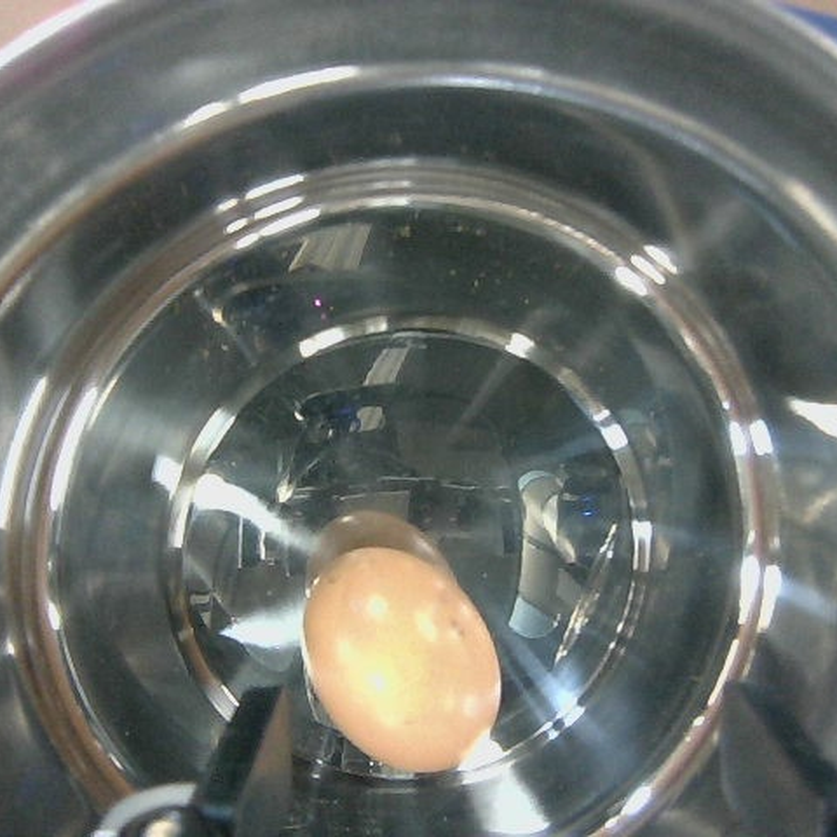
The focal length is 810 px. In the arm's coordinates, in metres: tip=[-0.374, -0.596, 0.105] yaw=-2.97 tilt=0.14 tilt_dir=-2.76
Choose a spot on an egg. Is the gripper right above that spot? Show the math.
Egg: at (394, 640)
Going straight down, the gripper lands at: (467, 646)
Offset right in the image ≈ -0.018 m
Offset up in the image ≈ 0.003 m
Image right, in the arm's axes = (cos(yaw), sin(yaw)) = (cos(-2.97), sin(-2.97)) = (-0.985, -0.171)
Image up, in the arm's axes = (-sin(yaw), cos(yaw)) = (0.171, -0.985)
Move = offset right × image right + offset up × image up = -0.018 × (-0.985, -0.171) + 0.003 × (0.171, -0.985) = (0.018, 0.000) m
Target = tip + move = (-0.374, -0.596) + (0.018, 0.000) = (-0.356, -0.596) m
Distance to move = √(0.018² + 0.000²) = 0.018 m
Lined up (within 0.02 m)? 0.018 < 0.02, so yes
